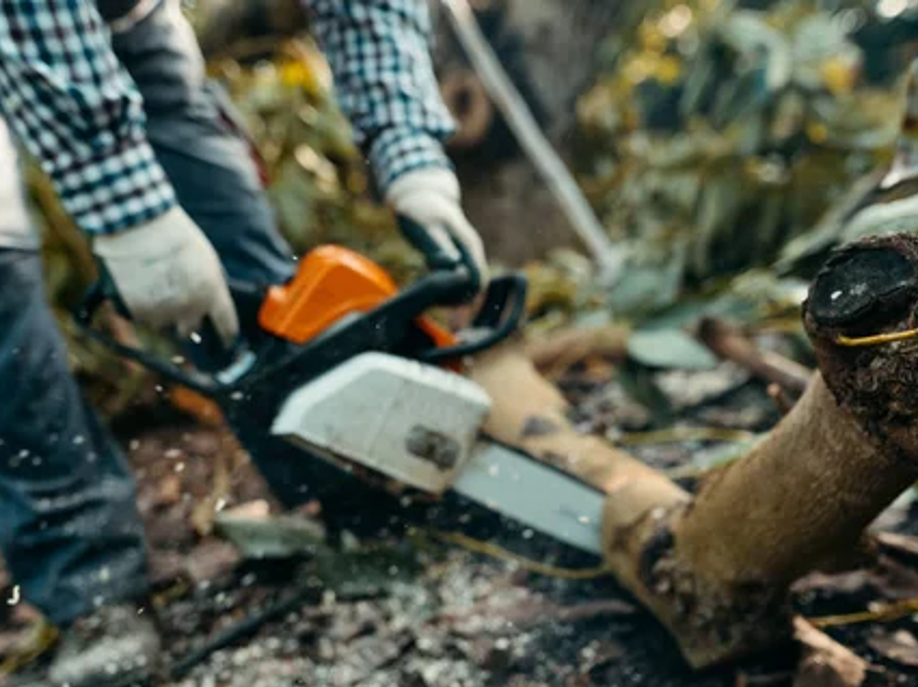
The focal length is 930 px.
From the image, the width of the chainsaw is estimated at 26.1 cm.
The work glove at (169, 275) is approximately 9.4 cm in width.
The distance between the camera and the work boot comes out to 85.5 cm.
